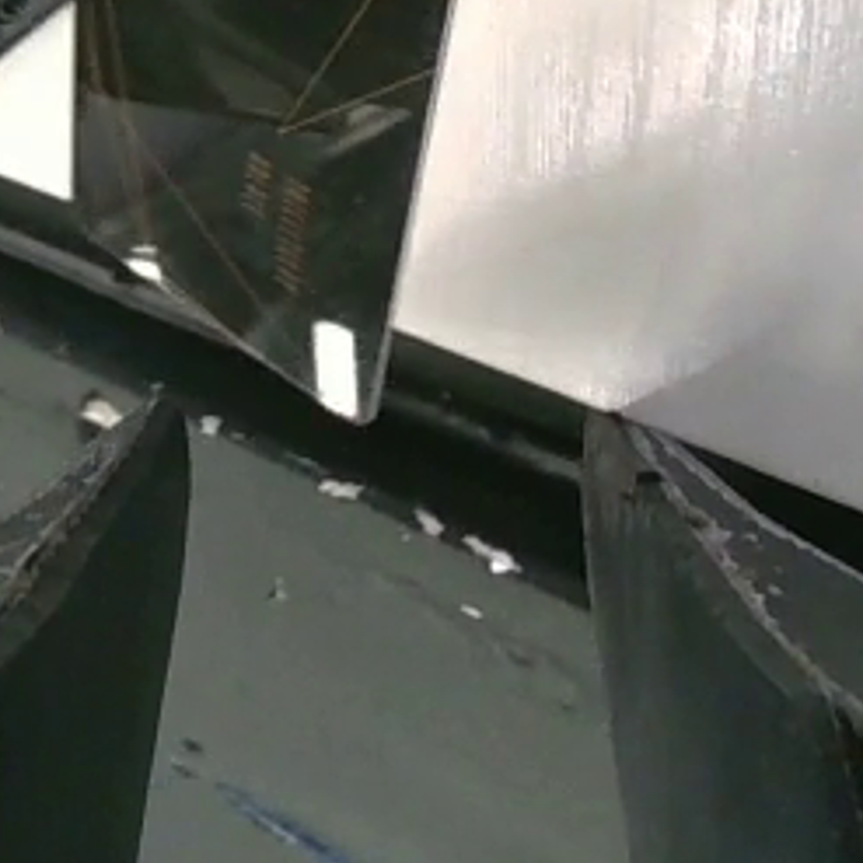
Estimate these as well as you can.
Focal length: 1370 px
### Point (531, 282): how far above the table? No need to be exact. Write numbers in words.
Zero centimetres.

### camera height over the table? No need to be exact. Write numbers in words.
Ten centimetres.

